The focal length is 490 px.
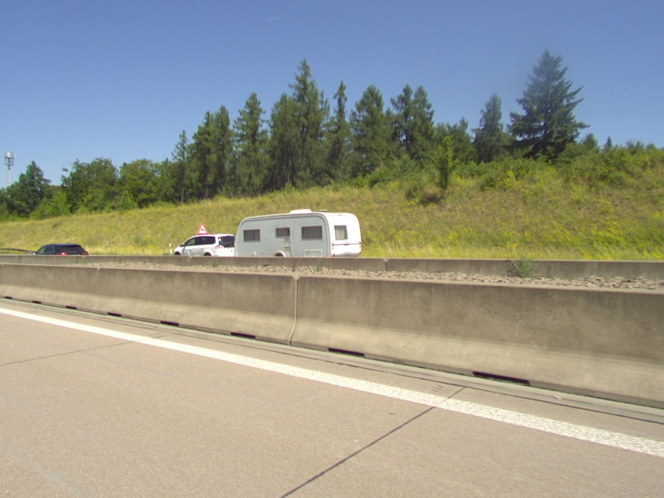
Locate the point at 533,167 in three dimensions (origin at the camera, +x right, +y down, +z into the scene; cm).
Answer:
(1343, -532, 3421)

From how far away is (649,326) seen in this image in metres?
4.77

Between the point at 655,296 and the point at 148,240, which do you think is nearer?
the point at 655,296

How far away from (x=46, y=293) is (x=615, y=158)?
101 ft

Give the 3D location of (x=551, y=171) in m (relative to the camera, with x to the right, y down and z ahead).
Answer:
(14.17, -4.93, 33.22)

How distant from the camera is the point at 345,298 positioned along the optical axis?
6.75 metres

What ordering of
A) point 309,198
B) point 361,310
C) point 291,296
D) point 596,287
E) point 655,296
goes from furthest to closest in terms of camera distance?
point 309,198
point 291,296
point 361,310
point 596,287
point 655,296

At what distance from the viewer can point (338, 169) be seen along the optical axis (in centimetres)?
7615

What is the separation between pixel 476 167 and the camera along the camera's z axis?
3832cm

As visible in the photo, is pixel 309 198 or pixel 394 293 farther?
pixel 309 198

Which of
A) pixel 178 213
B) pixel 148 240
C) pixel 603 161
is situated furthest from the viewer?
pixel 178 213

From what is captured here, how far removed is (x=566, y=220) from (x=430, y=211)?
8.69 meters

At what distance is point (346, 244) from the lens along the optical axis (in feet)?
69.2

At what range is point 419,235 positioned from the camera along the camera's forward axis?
3182 centimetres

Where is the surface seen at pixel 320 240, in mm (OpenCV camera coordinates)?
(-528, -363, 21952)

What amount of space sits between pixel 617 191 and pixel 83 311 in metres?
28.4

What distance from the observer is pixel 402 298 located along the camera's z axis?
6269 millimetres

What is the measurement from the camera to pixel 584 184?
3069 cm

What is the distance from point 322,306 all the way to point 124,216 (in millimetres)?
60980

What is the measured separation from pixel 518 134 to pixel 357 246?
2101 inches

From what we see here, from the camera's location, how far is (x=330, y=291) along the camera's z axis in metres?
6.87

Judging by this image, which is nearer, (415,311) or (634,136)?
(415,311)

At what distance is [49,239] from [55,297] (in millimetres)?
63810
